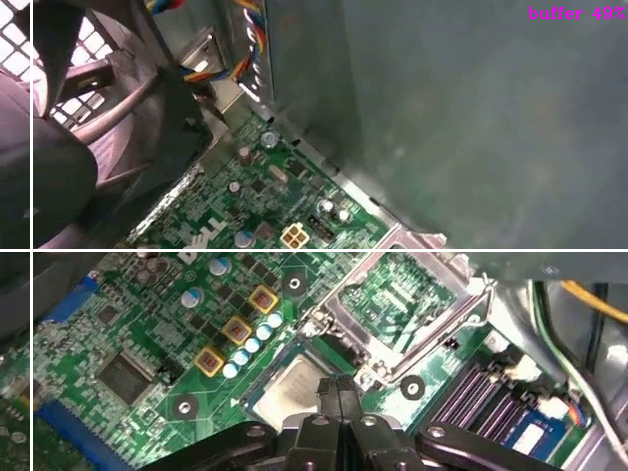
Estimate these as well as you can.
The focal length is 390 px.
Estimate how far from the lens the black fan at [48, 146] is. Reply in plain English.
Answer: Its depth is about 8.1 centimetres.
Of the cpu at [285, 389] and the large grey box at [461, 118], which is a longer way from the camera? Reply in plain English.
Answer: Probably the cpu.
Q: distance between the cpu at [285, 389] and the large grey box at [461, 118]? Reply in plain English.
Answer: I get 13.4 centimetres.
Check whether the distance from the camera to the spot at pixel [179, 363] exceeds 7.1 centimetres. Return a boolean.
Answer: true
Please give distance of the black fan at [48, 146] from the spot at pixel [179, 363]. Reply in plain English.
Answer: Around 12.3 centimetres, point to point.
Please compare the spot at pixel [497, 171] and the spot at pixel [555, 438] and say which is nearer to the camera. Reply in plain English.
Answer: Pretty sure it's the spot at pixel [497, 171].
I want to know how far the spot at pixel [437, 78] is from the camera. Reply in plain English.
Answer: That's 9.1 centimetres.
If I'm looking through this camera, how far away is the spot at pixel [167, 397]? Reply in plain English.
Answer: I'd estimate 17.6 centimetres.
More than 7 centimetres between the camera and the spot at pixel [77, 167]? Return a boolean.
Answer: true
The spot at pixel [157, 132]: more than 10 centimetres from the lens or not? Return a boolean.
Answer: true
